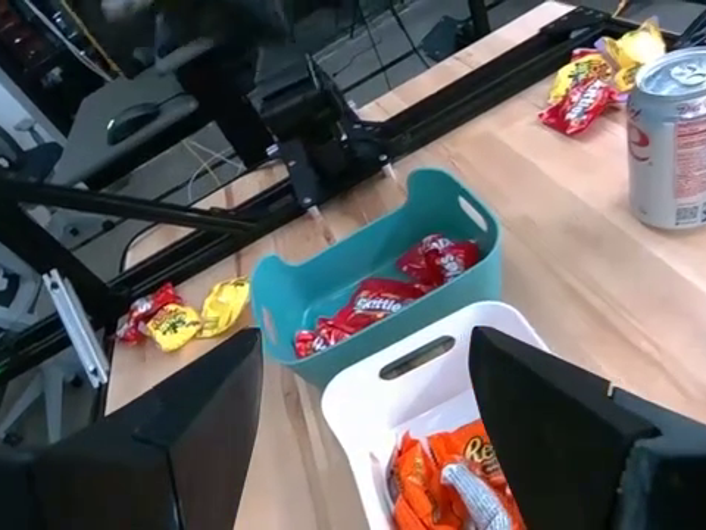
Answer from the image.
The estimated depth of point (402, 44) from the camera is 2.8 metres.
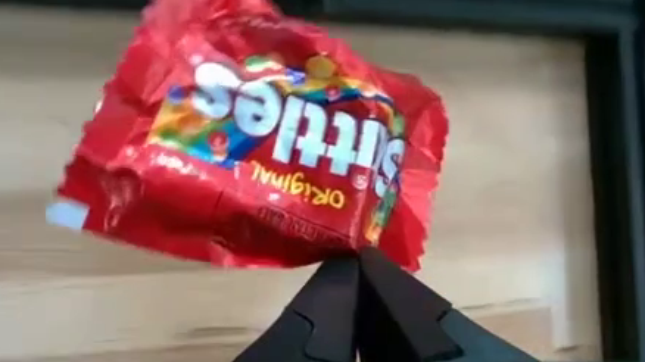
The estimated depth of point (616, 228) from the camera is 0.2 metres.
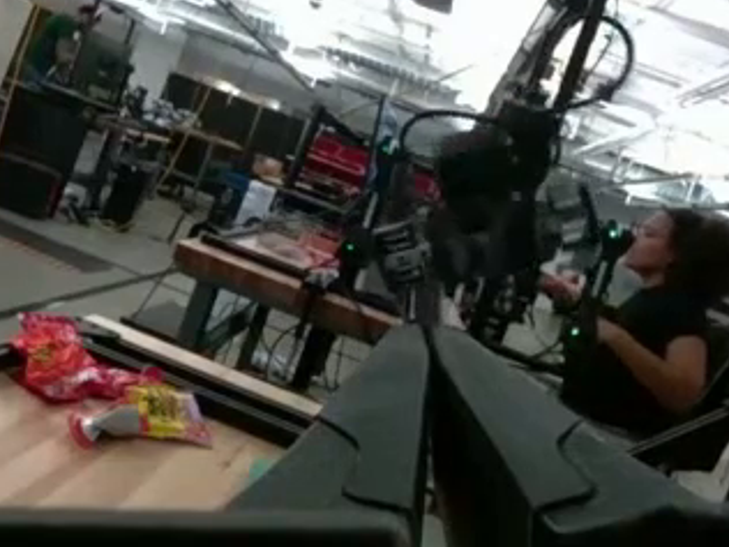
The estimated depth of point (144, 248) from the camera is 5.9 metres.
